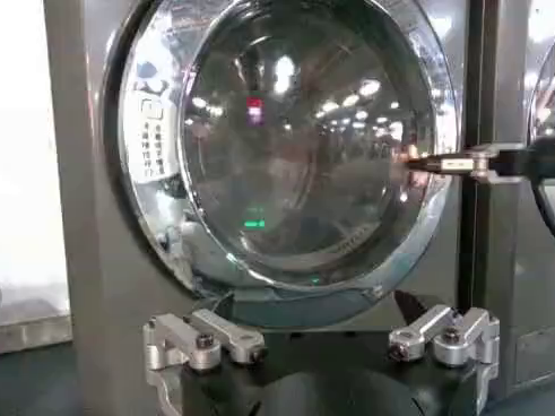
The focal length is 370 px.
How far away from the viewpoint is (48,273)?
1.134 m

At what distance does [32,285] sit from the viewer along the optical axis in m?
1.127

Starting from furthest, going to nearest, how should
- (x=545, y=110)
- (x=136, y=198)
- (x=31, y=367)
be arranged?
(x=31, y=367), (x=545, y=110), (x=136, y=198)

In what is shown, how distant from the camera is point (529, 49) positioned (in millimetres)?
682

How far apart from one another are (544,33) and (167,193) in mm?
756

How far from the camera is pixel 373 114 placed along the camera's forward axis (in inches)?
23.46

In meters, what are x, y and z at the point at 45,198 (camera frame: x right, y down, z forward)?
(-0.657, -0.027, 1.094)

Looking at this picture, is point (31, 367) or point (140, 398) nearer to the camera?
point (140, 398)

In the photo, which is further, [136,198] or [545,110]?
[545,110]

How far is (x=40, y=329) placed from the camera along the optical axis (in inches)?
45.12

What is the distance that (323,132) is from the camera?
1.920 ft

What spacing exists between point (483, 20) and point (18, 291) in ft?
4.443

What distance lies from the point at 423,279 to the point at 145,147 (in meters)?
0.541

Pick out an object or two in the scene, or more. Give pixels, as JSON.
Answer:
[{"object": "door", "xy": [301, 147]}]

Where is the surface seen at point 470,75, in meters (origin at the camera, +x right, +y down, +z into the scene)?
(0.377, -0.259, 0.703)

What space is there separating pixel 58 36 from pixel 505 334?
917 millimetres

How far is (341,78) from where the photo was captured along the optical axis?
1.915 ft

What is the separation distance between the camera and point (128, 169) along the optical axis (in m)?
0.468
